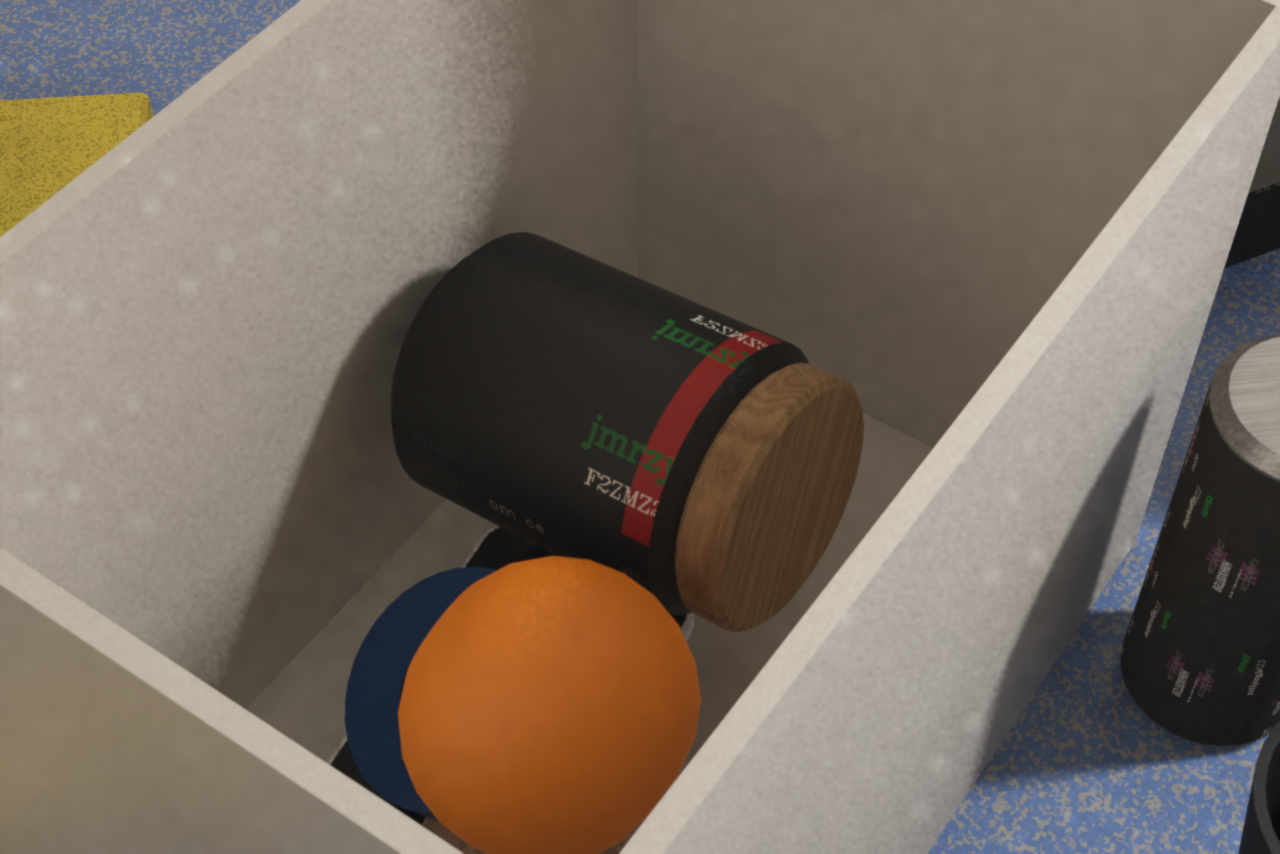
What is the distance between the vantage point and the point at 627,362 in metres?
0.523

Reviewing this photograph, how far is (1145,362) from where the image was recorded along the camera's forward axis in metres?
0.510

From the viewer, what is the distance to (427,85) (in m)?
0.530

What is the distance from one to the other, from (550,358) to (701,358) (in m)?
0.041

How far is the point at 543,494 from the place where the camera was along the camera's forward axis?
0.531m

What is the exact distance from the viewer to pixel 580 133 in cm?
61.7

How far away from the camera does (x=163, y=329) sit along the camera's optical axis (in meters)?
0.481

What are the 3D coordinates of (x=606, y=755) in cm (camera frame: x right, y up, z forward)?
(-0.8, -7.4, 44.6)

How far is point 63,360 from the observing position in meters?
0.454

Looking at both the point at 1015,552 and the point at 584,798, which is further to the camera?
the point at 1015,552

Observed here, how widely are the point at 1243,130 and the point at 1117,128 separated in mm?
54

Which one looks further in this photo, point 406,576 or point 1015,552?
point 406,576

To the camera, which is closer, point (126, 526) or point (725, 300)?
point (126, 526)

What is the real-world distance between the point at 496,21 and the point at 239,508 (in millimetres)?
152

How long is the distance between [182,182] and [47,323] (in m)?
0.046

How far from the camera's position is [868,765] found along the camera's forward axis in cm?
44.5

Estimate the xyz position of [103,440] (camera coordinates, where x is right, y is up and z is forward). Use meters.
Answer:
(-0.130, -0.003, 0.481)
